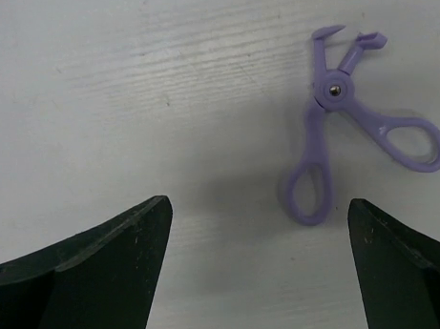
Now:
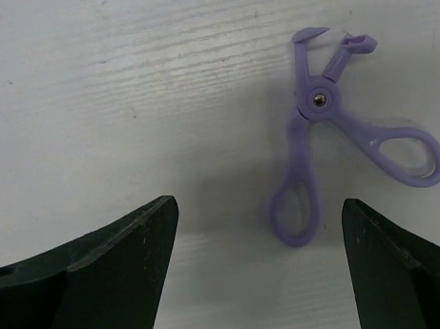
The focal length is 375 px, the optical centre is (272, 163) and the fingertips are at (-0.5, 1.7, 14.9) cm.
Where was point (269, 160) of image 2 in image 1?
[287, 147]
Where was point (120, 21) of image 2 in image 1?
[159, 18]
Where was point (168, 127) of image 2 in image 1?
[197, 114]
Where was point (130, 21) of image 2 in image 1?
[167, 19]
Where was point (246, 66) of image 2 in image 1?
[269, 60]
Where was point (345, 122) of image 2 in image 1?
[358, 111]
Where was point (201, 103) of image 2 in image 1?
[228, 93]
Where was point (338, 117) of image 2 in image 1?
[351, 107]
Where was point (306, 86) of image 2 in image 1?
[323, 78]
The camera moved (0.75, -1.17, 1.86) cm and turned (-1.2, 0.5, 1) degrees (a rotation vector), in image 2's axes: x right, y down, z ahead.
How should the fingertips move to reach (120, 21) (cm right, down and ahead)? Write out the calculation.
Same point in image 1: (159, 18)
Lens distortion: small
Corrected for the turn = (159, 18) rotated by (1.2, -0.5, -1) degrees = (152, 11)
Disparity in x = 152 - 120 = 32 px
Pixels from centre = 152 - 272 = -120 px
Depth = (focal length × move right - pixels from centre × move ahead) / disparity = (375 × 0.75 - (-120) × 1.86) / 32 = (281.25 - (-223.2)) / 32 = 504.45 / 32 = 15.8 cm
Right of the camera ≈ -6.5 cm
Down from the camera ≈ -6.1 cm
Offset = (right, down, depth) - fingertips = (-6.5, -6.1, 15.8) - (-0.5, 1.7, 14.9) = (-6.0, -7.8, 0.9) cm
Between the fingers? no
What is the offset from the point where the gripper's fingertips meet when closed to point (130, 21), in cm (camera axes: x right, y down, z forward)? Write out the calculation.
Same point in image 1: (167, 19)
Lens distortion: small
Corrected for the turn = (167, 19) rotated by (1.2, -0.5, -1) degrees = (160, 11)
Disparity in x = 160 - 130 = 30 px
Pixels from centre = 160 - 272 = -112 px
Depth = (focal length × move right - pixels from centre × move ahead) / disparity = (375 × 0.75 - (-112) × 1.86) / 30 = (281.25 - (-208.32)) / 30 = 489.57 / 30 = 16.3 cm
Right of the camera ≈ -6.3 cm
Down from the camera ≈ -6.3 cm
Offset = (right, down, depth) - fingertips = (-6.3, -6.3, 16.3) - (-0.5, 1.7, 14.9) = (-5.8, -8.0, 1.4) cm
Between the fingers? no
